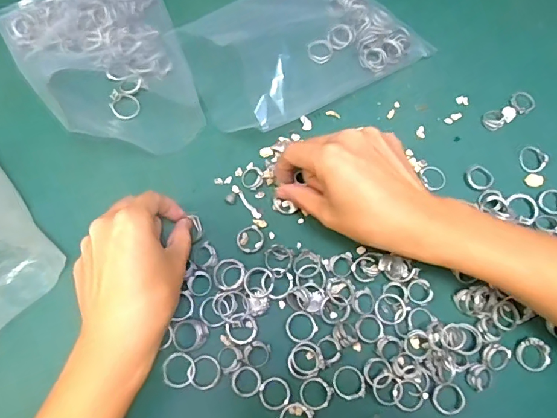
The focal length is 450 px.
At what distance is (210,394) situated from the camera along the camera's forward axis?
0.307 metres

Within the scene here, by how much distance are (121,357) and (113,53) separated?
0.849ft

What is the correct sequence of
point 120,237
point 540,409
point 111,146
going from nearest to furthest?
point 120,237 → point 540,409 → point 111,146

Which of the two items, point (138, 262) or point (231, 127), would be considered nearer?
point (138, 262)

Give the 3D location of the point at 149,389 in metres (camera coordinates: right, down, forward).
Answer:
(-0.088, 0.123, 0.305)

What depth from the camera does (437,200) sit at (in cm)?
28.6

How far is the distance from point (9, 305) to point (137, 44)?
0.234m

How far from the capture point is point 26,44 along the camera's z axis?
14.53 inches

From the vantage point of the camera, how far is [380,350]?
0.321 meters

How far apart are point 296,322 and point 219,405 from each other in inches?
3.02

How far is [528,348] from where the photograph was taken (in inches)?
12.85

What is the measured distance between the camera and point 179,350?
314 millimetres

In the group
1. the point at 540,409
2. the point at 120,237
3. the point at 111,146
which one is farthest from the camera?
the point at 111,146

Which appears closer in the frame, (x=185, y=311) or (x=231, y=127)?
(x=185, y=311)

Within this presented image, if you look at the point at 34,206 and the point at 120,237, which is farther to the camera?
the point at 34,206

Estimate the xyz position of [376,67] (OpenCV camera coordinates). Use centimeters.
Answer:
(8.6, -12.5, 39.7)

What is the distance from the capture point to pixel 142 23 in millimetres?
393

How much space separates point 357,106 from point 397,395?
23.1 cm

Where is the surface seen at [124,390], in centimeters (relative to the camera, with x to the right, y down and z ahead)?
(-8.6, 10.1, 24.9)

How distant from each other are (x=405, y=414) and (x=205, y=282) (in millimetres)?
166

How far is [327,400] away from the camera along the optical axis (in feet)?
1.017

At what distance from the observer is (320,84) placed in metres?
0.394

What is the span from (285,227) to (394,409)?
5.87 inches
